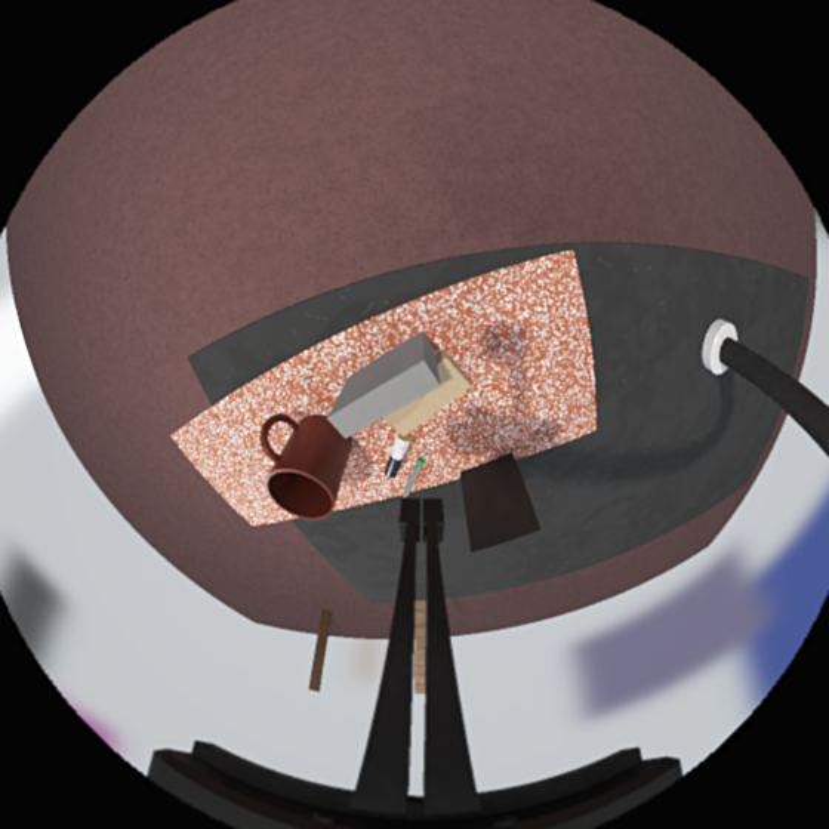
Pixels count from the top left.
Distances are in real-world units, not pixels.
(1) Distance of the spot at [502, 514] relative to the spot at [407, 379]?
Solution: 19.2 cm
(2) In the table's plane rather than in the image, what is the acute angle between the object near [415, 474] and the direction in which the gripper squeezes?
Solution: 71°
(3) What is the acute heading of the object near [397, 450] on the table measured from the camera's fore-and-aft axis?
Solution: 16°
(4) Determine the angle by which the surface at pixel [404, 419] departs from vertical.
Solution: 90°
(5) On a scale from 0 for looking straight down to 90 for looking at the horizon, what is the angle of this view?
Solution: 32°
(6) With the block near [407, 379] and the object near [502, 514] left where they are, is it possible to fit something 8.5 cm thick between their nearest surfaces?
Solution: yep
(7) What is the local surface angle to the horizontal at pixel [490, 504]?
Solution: 90°
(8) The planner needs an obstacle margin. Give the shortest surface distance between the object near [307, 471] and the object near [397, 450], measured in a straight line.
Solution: 5.0 cm
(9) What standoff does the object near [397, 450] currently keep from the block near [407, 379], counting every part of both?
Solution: 6.6 cm
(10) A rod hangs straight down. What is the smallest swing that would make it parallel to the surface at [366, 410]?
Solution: 90°
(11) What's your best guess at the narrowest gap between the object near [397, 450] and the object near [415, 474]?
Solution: 1.8 cm
